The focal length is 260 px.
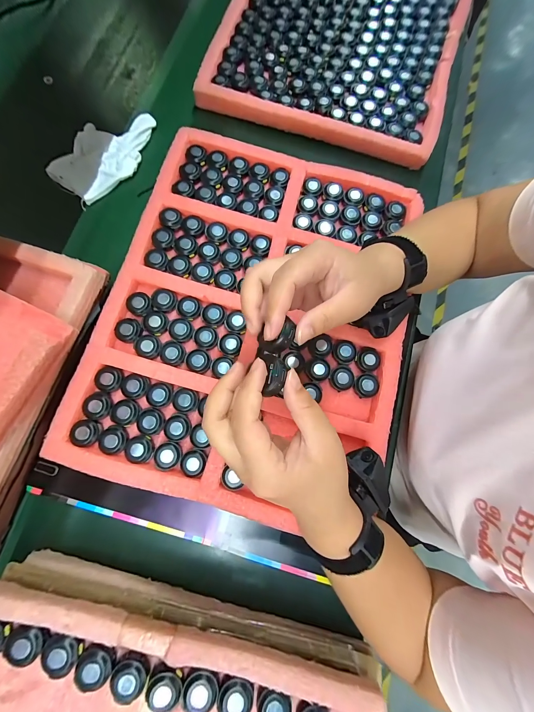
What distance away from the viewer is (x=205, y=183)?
35.9 centimetres

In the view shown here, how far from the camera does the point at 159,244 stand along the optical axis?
0.334 metres

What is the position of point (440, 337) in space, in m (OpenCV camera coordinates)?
(0.200, -0.021, 0.298)

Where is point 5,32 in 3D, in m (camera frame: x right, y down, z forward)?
(-0.458, -0.567, 0.453)

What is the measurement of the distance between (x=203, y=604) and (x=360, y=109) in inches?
27.34

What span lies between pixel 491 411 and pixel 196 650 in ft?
1.054

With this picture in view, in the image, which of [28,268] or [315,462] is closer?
[315,462]

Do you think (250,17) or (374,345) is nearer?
(374,345)

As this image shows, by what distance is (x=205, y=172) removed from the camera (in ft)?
1.190

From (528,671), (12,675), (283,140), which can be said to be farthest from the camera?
(283,140)

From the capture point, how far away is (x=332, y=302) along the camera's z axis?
0.616 feet

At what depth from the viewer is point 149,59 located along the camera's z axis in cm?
46.8

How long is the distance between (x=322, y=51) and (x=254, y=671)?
809 mm

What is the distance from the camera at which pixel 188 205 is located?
343 mm

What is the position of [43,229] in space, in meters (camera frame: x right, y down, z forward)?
(-0.600, -0.338, 0.693)

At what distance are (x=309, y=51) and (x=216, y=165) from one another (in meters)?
0.284

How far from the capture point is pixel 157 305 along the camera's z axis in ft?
1.053

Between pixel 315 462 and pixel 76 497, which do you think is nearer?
pixel 315 462

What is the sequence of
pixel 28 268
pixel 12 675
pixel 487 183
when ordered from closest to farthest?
1. pixel 12 675
2. pixel 28 268
3. pixel 487 183

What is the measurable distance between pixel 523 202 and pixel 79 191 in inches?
21.36

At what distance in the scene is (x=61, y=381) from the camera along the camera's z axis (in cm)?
29.0

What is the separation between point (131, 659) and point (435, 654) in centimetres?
25.1

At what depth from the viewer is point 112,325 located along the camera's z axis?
31.0 cm
